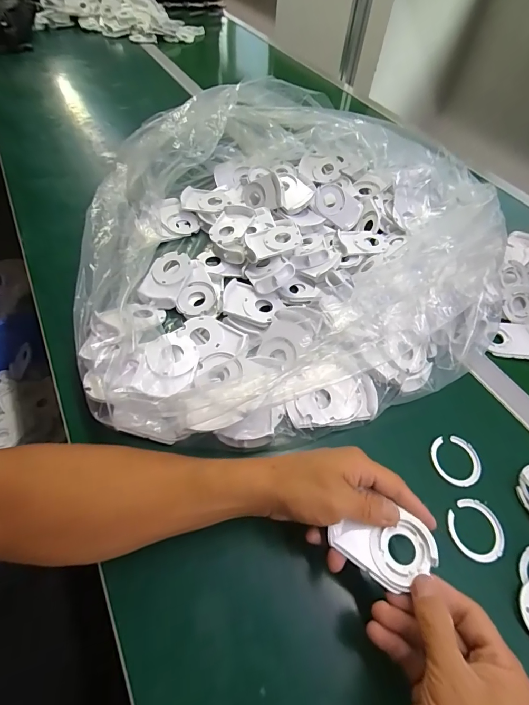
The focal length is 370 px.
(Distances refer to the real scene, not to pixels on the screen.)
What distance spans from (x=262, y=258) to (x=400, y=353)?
0.220 meters

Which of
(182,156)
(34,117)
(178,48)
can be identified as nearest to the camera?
(182,156)

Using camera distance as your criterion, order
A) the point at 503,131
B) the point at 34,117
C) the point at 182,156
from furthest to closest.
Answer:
the point at 503,131 > the point at 34,117 > the point at 182,156

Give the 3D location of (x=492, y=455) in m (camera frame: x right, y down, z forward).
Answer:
(0.251, 0.106, 0.409)

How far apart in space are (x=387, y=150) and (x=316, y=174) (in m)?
0.151

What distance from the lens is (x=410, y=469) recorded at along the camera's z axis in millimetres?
405

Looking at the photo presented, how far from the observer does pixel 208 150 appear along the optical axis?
51.1 centimetres

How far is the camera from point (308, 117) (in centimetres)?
62.8

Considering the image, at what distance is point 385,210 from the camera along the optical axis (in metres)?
0.576

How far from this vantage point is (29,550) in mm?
312

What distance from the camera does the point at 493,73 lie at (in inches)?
54.89

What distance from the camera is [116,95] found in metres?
0.917

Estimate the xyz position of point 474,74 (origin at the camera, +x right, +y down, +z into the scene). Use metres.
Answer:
(0.959, -1.274, 1.435)

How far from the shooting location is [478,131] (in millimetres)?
1599

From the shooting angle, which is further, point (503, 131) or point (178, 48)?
point (503, 131)

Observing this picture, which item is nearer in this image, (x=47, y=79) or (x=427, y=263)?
(x=427, y=263)

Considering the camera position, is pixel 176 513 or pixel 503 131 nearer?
pixel 176 513

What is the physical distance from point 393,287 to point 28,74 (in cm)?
118.0

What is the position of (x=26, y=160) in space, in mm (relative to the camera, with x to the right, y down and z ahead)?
(-438, -364, 658)

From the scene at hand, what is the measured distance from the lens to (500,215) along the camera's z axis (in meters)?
0.477

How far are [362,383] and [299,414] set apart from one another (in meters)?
0.079

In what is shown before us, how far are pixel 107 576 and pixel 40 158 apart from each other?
0.704 m

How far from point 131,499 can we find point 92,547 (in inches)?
1.69
